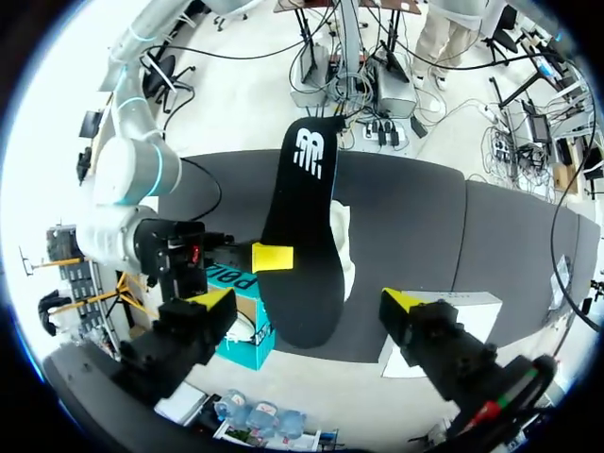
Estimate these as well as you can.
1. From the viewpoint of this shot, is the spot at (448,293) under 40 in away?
Yes.
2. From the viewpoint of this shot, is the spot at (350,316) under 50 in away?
Yes.
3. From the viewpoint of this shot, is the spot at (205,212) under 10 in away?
No.
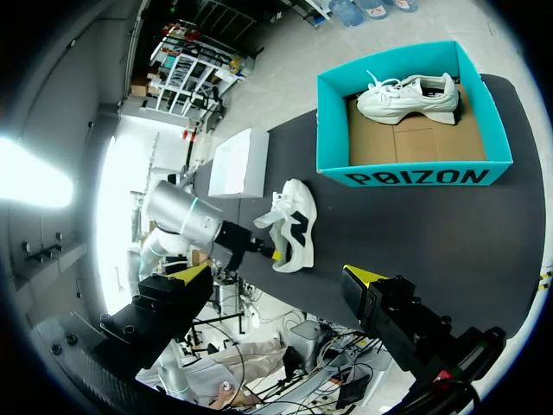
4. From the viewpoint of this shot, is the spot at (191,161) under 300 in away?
Yes.
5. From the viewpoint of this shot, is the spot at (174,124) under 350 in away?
Yes.
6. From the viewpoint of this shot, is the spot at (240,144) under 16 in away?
No.
